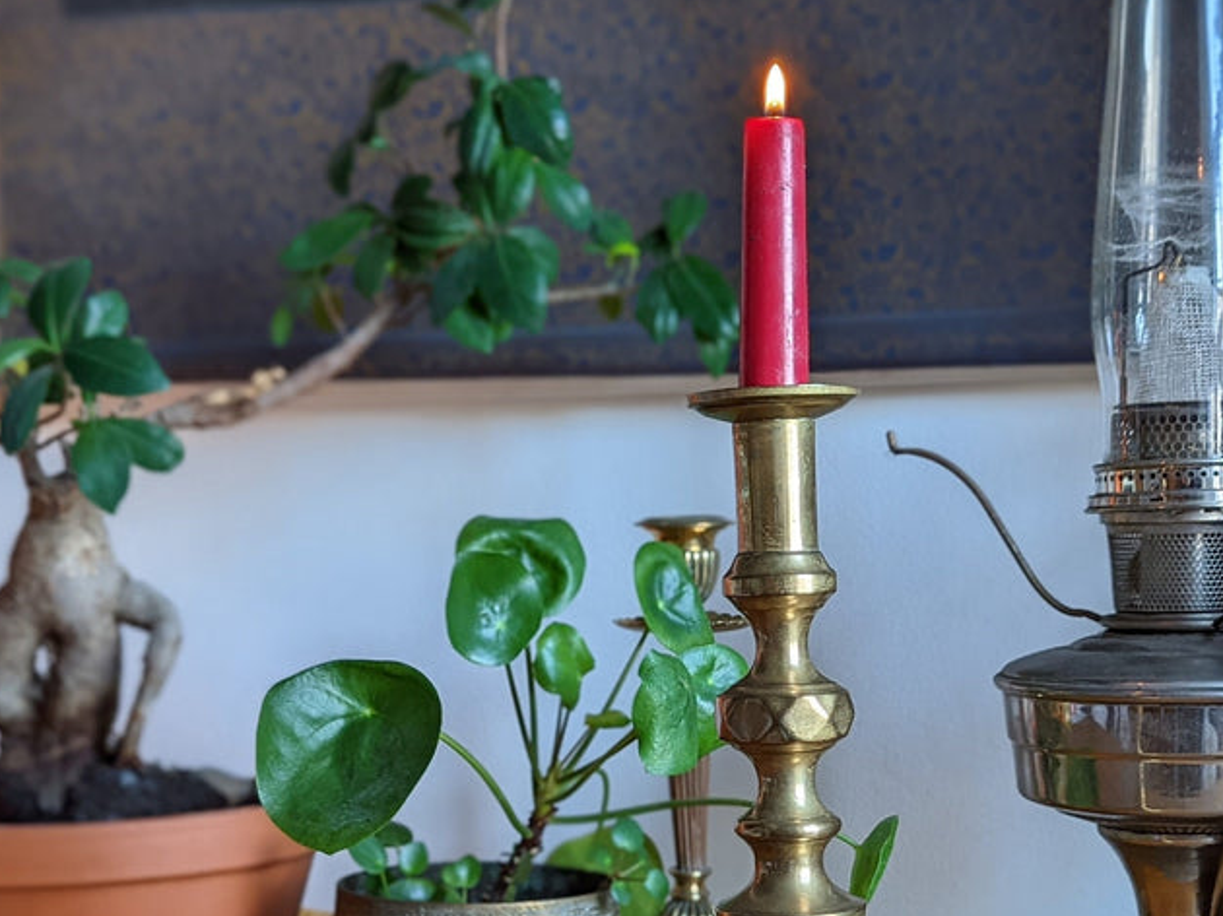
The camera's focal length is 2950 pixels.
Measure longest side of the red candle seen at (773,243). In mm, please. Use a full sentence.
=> The longest visible dimension of the red candle seen at (773,243) is 96 mm.
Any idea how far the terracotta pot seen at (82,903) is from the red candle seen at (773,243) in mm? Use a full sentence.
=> The terracotta pot seen at (82,903) and the red candle seen at (773,243) sit about 508 mm from each other.
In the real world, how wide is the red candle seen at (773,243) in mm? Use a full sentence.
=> A grasp on the red candle seen at (773,243) requires a jaw opening of about 19 mm.
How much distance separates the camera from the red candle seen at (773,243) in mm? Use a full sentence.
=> From the lens, the red candle seen at (773,243) is about 893 mm away.
